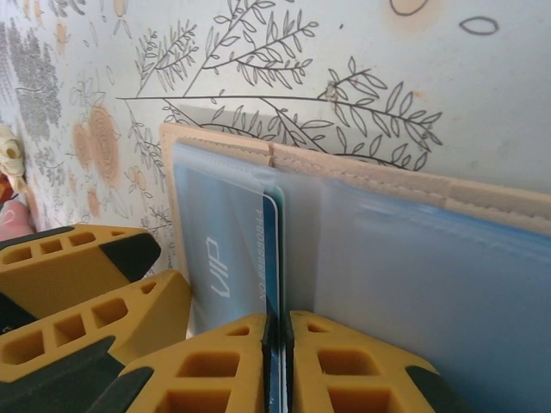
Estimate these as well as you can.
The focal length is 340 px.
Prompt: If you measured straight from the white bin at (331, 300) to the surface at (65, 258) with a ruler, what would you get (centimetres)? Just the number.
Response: White bin not found.

Prompt: How far is the blue credit card at (273, 249) from where the picture was taken (centimetres)? Just the number.
Response: 9.4

